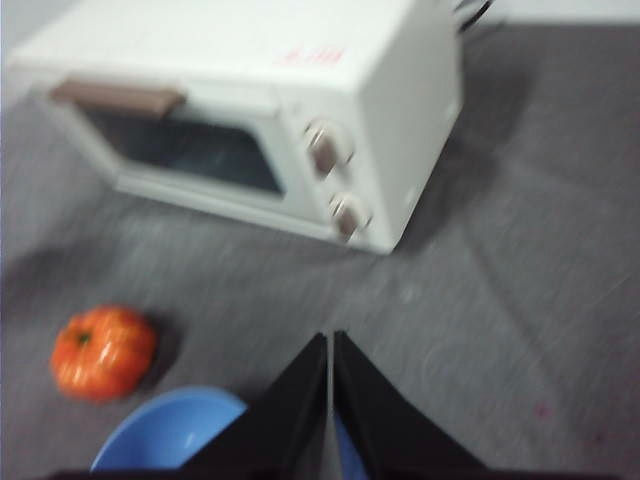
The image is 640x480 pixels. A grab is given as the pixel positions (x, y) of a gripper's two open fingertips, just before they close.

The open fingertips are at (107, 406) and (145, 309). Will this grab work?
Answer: Yes

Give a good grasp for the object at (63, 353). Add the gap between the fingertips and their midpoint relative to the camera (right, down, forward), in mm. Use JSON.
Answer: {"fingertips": [[72, 399], [145, 313]], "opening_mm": 90, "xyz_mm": [-194, 104, 404]}

